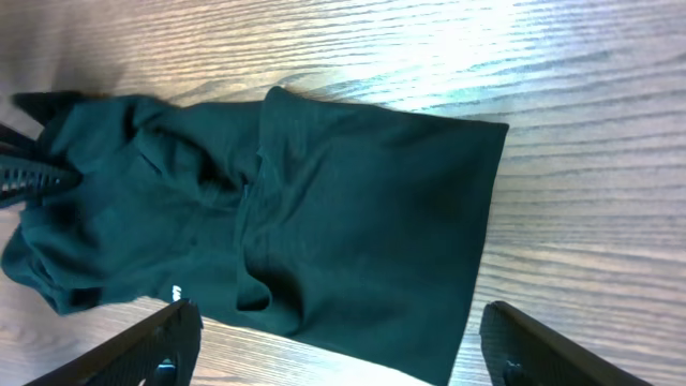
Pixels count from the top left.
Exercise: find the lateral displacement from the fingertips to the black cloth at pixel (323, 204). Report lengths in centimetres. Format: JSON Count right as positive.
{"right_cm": -1.3}
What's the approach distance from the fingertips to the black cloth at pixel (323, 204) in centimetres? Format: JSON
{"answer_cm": 15.1}
